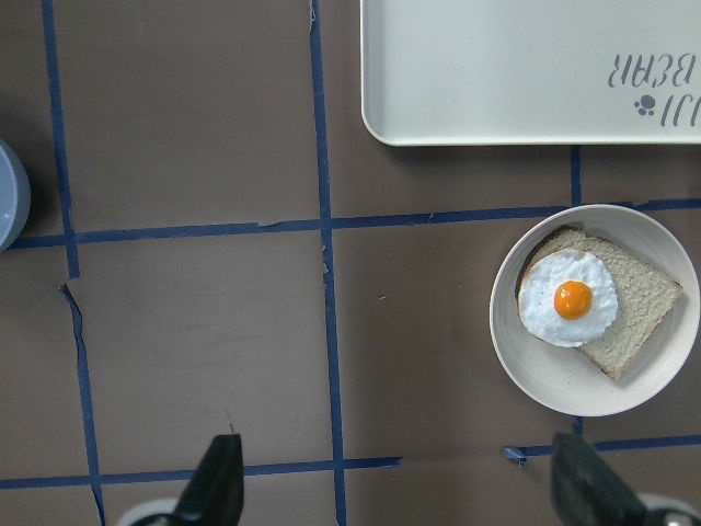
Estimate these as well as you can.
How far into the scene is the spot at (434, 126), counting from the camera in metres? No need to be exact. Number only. 0.47
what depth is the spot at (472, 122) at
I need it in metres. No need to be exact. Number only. 0.48
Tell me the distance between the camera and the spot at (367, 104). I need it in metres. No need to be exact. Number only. 0.47
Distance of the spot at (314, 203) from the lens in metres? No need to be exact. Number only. 0.48
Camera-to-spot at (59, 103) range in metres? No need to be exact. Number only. 0.47
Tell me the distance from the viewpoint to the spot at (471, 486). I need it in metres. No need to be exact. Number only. 0.51
